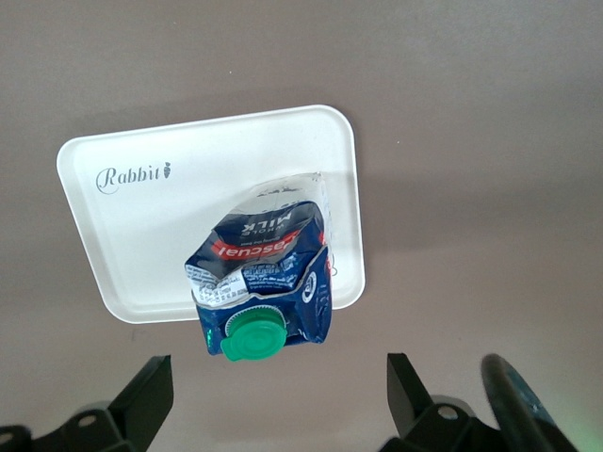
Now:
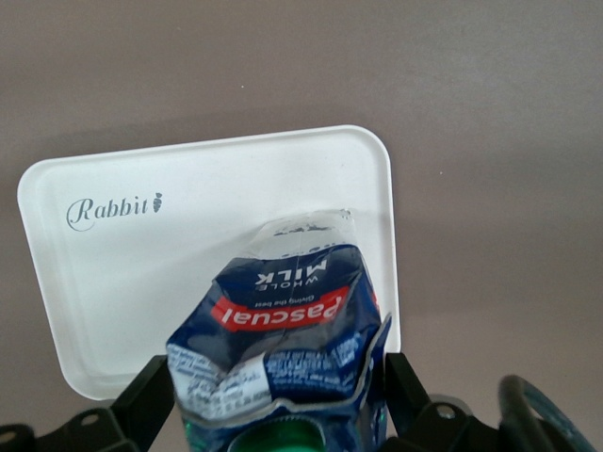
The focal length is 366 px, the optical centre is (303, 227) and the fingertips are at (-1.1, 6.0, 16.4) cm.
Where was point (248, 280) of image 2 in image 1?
[236, 229]
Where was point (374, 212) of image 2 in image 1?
[342, 173]
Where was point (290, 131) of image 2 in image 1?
[271, 110]
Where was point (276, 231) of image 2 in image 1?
[259, 192]
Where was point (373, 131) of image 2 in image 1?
[339, 109]
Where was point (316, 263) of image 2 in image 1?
[284, 215]
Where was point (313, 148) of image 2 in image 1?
[291, 124]
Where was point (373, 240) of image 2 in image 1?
[341, 196]
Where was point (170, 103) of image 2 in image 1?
[171, 87]
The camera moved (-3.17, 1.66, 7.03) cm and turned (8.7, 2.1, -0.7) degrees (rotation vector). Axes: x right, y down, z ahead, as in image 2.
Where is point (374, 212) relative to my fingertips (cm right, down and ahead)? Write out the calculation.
Same point in image 1: (342, 173)
Lens distortion: small
Without the rotation = (342, 173) rotated by (-8.7, -2.1, 0.7) degrees = (328, 229)
Parallax in x = 328 - 374 = -46 px
Pixels from centre = 328 - 303 = 25 px
Depth = (focal length * move right - pixels from centre * move ahead) / parallax = (366 * (-3.17) - 25 * 7.03) / (-46) = (-1160.22 - 175.75) / (-46) = -1335.97 / (-46) = 29.0 cm
Right of the camera = (x - centre x) * depth / focal length = (374 - 303) * 29.0 / 366 = 5.6 cm
Down from the camera = (y - centre y) * depth / focal length = (212 - 227) * 29.0 / 366 = -1.2 cm
Offset = (right, down, depth) - fingertips = (5.6, -1.2, 29.0) - (-1.1, 6.0, 16.4) = (6.7, -7.2, 12.6) cm
Between the fingers? no
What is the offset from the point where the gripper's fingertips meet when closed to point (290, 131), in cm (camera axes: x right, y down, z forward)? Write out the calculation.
Same point in image 1: (271, 110)
Lens distortion: small
Without the rotation = (271, 110) rotated by (-8.7, -2.1, 0.7) degrees = (260, 168)
Parallax in y = 168 - 131 = 37 px
Pixels from centre = 168 - 227 = -59 px
Depth = (focal length * move down - pixels from centre * move ahead) / parallax = (366 * 1.66 - (-59) * 7.03) / 37 = (607.56 - (-414.77)) / 37 = 1022.33 / 37 = 27.6 cm
Right of the camera = (x - centre x) * depth / focal length = (290 - 303) * 27.6 / 366 = -1.0 cm
Down from the camera = (y - centre y) * depth / focal length = (131 - 227) * 27.6 / 366 = -7.2 cm
Offset = (right, down, depth) - fingertips = (-1.0, -7.2, 27.6) - (-1.1, 6.0, 16.4) = (0.1, -13.2, 11.2) cm
Between the fingers? no
